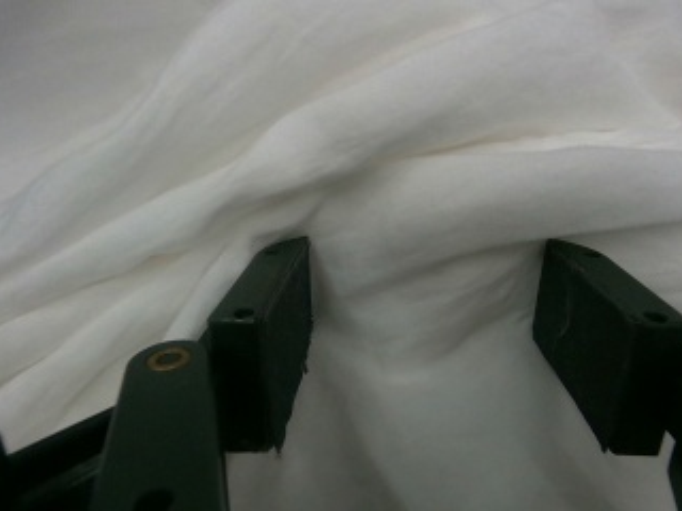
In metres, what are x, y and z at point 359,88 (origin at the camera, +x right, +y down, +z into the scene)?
(0.006, -0.050, 0.139)

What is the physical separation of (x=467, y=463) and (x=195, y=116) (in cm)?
12.9

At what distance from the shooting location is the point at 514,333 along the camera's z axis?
12.3cm

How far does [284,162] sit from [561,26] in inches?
3.55

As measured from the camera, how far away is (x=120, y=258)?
0.469 feet

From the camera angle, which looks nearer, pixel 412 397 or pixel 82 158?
pixel 412 397

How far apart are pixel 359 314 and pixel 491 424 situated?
4.5cm

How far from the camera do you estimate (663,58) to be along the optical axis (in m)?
0.14

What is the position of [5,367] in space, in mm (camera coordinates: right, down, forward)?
(-100, 33, 146)

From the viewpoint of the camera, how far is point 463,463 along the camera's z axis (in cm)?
11.2

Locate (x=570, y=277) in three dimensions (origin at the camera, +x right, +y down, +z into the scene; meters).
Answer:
(0.048, 0.005, 0.094)

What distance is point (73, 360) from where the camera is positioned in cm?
13.8

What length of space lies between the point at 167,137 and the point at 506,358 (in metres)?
0.12

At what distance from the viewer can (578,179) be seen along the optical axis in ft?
0.36

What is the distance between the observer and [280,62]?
0.15 m

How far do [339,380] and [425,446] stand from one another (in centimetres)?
2.8

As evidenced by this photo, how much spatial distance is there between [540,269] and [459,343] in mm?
30

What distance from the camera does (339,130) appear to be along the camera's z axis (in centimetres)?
12.9

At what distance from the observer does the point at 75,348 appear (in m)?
0.14
